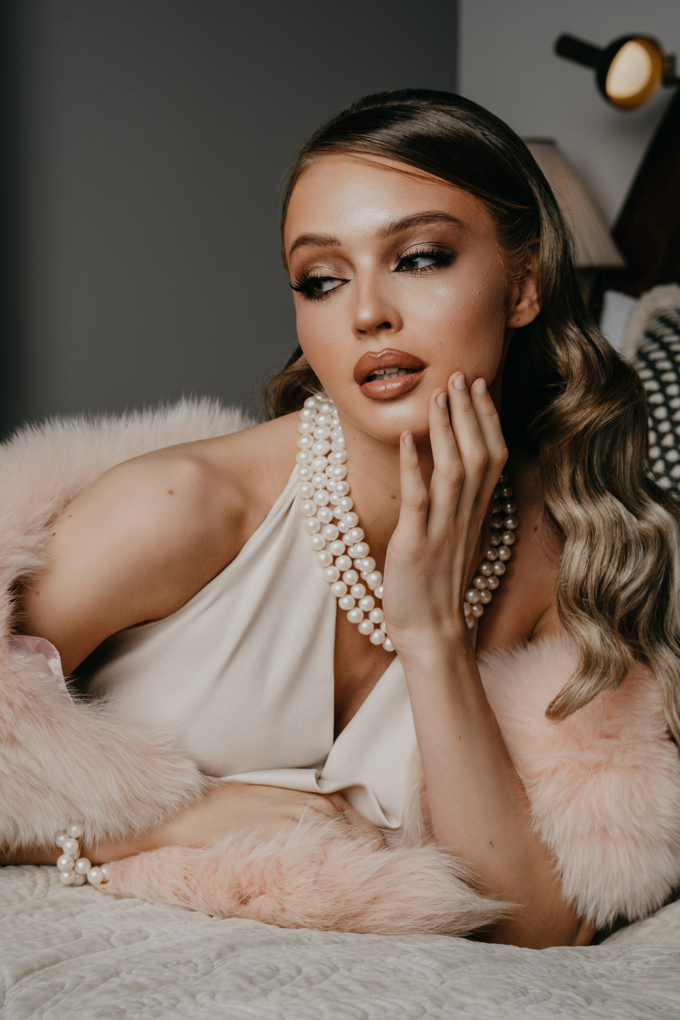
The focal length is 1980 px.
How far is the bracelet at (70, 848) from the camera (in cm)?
122.0
